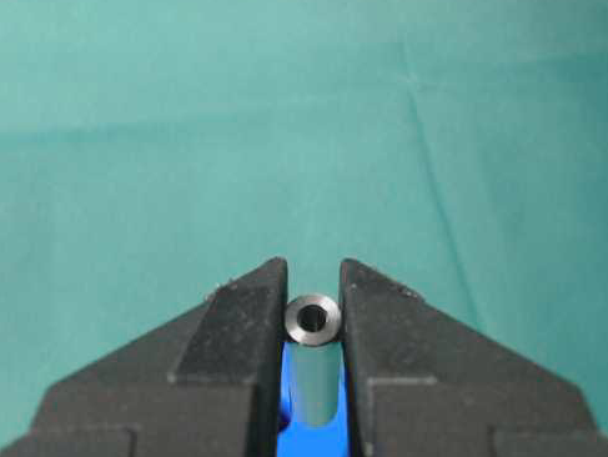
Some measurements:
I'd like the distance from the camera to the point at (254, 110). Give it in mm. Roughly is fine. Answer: 367
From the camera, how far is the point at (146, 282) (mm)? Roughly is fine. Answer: 317
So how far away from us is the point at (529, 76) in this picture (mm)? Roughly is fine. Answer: 377
